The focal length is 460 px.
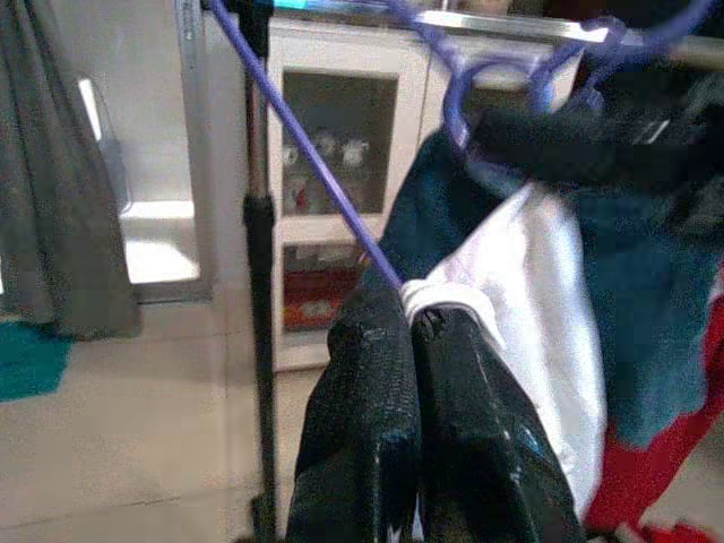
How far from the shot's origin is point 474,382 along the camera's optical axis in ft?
0.213

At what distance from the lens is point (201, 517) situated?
0.907 m

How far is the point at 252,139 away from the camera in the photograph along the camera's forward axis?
0.415 m

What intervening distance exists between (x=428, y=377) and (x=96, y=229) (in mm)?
1244

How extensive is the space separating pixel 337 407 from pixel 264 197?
40.3cm

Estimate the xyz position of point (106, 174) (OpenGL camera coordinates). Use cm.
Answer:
(-61.6, 22.4, -109.0)

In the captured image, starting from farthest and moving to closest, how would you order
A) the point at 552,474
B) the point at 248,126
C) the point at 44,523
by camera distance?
the point at 44,523 → the point at 248,126 → the point at 552,474

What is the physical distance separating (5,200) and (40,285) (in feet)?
0.728

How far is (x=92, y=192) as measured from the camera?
3.541 feet

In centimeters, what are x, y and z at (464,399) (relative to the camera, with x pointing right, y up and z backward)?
(1.3, -1.8, -6.3)

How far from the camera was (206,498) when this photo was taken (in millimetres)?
937

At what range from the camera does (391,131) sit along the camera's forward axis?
0.999 meters

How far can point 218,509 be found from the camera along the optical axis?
0.924m

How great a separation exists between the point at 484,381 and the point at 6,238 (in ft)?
4.344

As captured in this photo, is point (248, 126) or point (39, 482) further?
point (39, 482)

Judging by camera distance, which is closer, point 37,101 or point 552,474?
point 552,474

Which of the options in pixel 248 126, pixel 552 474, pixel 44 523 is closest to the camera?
pixel 552 474

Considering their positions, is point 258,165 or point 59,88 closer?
point 258,165

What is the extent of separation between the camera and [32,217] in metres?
1.060

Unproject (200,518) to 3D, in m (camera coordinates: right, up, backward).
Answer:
(-0.328, -0.488, -0.905)

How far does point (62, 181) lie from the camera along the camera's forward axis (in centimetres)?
103.9

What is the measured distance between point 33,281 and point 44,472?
458 millimetres
